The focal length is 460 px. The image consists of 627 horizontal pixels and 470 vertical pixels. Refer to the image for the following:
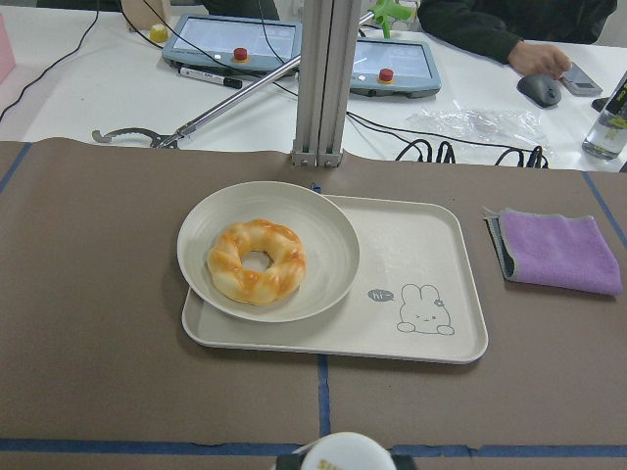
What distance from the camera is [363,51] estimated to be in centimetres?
105.0

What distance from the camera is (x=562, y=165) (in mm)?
859

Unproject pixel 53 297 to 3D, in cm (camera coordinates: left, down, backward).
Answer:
(26.7, 6.1, -46.5)

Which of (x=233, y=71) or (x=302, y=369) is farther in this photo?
(x=233, y=71)

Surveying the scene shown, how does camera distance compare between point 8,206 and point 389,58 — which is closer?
point 8,206

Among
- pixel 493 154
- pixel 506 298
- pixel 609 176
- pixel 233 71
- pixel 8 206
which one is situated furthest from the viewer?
pixel 233 71

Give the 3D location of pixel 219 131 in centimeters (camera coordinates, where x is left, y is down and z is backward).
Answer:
(17.6, -19.8, -85.3)

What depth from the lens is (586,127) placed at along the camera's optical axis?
0.96m

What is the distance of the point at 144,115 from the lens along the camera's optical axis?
2.853 ft

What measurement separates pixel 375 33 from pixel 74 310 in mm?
980

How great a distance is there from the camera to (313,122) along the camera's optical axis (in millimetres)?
580

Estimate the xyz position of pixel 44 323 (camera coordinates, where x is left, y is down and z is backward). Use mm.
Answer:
(264, 84, -445)

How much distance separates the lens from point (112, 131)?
0.81 m

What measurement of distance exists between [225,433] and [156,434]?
5.8 cm

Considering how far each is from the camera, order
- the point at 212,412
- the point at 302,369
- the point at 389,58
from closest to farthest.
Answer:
the point at 212,412
the point at 302,369
the point at 389,58

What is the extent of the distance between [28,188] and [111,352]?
10.78 inches

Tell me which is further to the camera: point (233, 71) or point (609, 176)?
point (233, 71)

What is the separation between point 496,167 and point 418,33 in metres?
0.69

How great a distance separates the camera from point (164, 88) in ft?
3.07

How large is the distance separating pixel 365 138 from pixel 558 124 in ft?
1.40

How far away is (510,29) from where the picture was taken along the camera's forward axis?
128.9cm

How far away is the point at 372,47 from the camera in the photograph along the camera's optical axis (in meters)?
1.07
